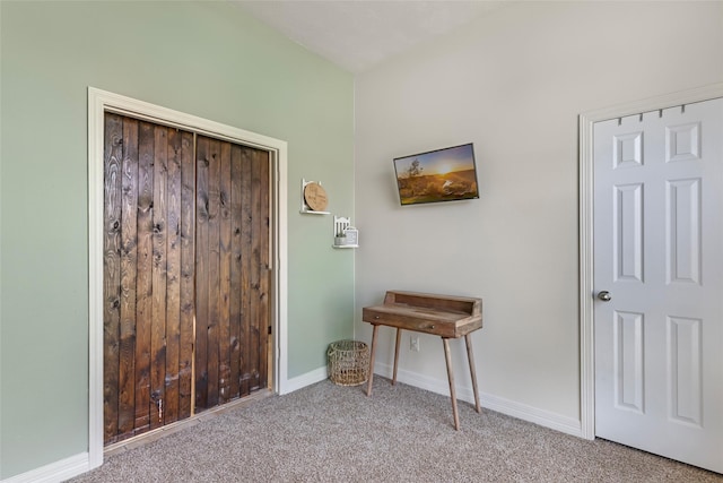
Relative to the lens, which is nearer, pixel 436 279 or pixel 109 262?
pixel 109 262

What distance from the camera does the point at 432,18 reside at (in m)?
2.67

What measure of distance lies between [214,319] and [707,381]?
9.78ft

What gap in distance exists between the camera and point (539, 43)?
2.40 metres

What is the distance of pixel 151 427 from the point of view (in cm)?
227

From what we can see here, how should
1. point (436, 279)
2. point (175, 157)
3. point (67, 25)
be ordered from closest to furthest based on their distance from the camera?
point (67, 25) < point (175, 157) < point (436, 279)

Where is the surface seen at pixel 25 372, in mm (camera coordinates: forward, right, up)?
(1751, -1653, -645)

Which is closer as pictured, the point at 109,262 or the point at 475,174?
the point at 109,262

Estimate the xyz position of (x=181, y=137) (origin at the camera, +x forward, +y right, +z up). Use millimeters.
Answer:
(2393, -1211, 699)

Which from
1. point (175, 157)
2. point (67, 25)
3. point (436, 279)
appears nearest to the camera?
point (67, 25)

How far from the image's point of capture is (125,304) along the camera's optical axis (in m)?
2.16

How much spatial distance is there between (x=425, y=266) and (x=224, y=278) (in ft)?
5.24

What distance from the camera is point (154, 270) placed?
7.47 feet

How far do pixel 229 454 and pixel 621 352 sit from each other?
2.38 m

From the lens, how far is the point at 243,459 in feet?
6.56

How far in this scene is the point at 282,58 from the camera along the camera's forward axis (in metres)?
2.91

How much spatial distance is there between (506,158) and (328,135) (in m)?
1.59

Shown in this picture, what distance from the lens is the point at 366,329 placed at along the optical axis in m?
3.41

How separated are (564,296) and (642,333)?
0.43 meters

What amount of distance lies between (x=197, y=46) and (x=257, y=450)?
8.50 ft

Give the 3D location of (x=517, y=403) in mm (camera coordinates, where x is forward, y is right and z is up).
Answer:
(2482, 1091, -1127)

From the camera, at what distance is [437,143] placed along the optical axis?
115 inches

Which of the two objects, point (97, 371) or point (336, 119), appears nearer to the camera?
point (97, 371)
